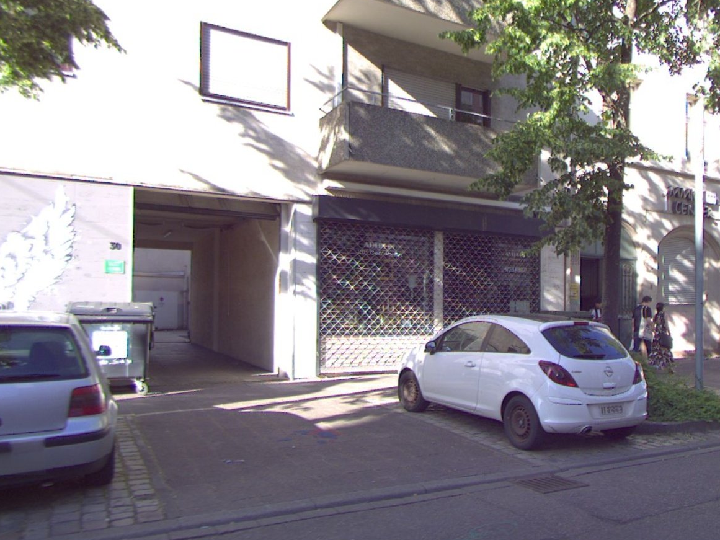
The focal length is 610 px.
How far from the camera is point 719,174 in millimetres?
18140

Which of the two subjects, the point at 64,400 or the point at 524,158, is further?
the point at 524,158

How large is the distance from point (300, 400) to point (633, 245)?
1178 cm

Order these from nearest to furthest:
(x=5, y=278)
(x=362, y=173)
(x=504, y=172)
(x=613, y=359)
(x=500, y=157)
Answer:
(x=613, y=359), (x=500, y=157), (x=504, y=172), (x=5, y=278), (x=362, y=173)

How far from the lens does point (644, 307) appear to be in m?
14.2

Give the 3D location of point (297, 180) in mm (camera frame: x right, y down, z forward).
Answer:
(-1214, -1712, 12572)

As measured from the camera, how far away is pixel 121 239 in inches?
438

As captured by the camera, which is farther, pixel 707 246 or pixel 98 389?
pixel 707 246

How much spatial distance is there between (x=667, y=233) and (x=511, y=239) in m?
6.45

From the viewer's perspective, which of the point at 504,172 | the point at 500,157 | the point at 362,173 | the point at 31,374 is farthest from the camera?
the point at 362,173

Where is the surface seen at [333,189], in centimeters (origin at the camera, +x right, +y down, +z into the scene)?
(-52, -159, 1282)

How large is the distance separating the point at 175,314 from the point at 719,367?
97.9 ft

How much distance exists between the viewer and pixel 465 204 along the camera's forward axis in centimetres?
1420

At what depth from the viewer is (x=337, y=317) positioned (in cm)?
1277

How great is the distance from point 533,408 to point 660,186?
43.8 feet

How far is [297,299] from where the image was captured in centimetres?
1241

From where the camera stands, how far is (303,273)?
12481 mm

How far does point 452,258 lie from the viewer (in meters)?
13.9

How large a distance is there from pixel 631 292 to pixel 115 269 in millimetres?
13216

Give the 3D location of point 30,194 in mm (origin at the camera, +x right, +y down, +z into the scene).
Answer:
(-5296, -1151, 10617)

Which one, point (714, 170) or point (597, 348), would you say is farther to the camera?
point (714, 170)

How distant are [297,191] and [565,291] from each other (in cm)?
740

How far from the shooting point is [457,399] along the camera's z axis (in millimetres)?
7683
